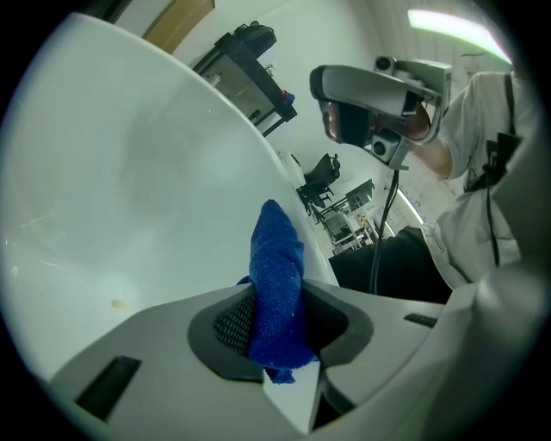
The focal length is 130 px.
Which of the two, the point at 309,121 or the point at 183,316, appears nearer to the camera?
the point at 183,316

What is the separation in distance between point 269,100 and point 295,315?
1.394m

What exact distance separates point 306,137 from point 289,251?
7.052ft

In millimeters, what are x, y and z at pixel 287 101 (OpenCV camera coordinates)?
(109, -1085, 929)

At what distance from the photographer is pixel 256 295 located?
8.8 cm

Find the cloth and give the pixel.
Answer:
(275, 267)

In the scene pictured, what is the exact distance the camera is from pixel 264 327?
7.2cm

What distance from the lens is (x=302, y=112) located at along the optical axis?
141.9 centimetres

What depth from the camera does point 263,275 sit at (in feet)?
0.302

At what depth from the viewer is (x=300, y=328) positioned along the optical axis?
3.03 inches

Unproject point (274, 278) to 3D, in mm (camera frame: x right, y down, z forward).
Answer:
(-1, 42, 89)

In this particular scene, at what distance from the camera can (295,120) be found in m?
1.498

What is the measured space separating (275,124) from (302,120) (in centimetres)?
67.9

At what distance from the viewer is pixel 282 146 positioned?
180.5cm

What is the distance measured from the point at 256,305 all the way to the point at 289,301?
0.080ft

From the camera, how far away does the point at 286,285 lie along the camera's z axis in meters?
0.088
